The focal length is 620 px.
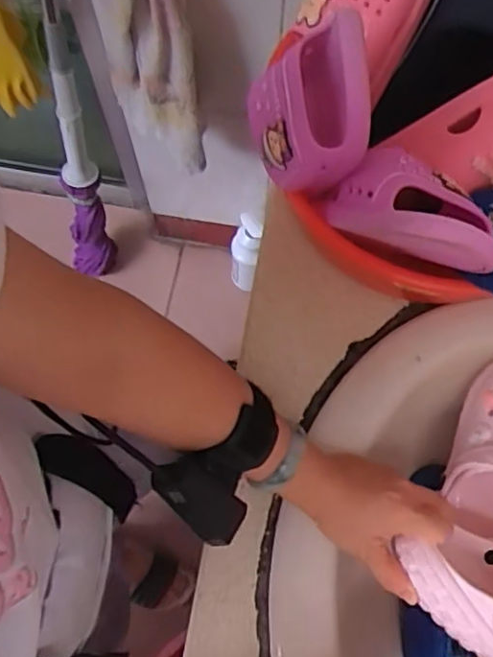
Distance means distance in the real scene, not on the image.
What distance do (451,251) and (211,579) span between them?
1.067ft

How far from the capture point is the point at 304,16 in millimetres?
502

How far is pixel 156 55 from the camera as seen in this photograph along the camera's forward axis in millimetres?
767

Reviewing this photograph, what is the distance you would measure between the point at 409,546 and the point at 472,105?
338 mm

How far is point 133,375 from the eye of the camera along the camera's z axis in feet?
1.211

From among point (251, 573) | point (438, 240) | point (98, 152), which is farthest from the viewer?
point (98, 152)

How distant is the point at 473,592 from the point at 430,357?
0.620 feet

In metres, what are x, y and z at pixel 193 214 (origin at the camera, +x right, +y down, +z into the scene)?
(-0.111, -0.242, 1.302)

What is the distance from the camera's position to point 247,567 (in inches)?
20.57

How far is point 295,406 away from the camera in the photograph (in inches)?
21.81

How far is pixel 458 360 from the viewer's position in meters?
0.561

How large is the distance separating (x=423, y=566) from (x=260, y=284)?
0.278 m

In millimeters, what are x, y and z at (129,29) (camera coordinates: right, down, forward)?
(-140, -358, 727)

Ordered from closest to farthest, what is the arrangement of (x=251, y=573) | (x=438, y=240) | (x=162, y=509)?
(x=438, y=240)
(x=251, y=573)
(x=162, y=509)

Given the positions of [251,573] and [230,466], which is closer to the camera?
[230,466]

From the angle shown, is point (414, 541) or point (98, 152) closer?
point (414, 541)

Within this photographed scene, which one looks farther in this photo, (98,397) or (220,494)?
(220,494)

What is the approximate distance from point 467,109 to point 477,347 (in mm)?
215

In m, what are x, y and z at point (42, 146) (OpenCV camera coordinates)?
(-0.433, -0.390, 1.325)

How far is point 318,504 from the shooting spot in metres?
0.481

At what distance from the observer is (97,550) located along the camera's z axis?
1.737 ft

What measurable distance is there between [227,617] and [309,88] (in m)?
0.426

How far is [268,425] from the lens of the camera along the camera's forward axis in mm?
434
